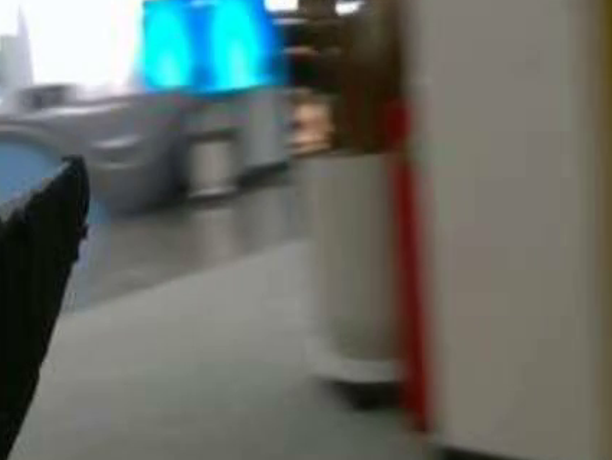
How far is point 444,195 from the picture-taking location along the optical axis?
1.34 m

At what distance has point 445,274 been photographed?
53.70 inches

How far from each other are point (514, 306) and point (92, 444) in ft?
3.51

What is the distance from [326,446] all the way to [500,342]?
1.529 feet

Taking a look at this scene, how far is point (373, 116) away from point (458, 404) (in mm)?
710

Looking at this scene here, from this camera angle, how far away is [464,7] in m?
1.26

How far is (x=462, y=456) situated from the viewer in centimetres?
136.7

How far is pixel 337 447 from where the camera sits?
5.142 feet

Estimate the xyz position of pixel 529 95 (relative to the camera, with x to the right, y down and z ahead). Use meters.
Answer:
(0.390, -0.177, 1.202)

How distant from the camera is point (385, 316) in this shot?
1.78m

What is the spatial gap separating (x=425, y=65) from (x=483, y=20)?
0.13m

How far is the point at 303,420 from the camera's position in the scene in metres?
1.72

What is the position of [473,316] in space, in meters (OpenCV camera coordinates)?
(0.319, 0.122, 1.333)

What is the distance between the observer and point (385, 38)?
182.4 cm

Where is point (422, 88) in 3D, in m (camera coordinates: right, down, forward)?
(0.226, -0.207, 1.341)

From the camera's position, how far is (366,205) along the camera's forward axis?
5.710 feet
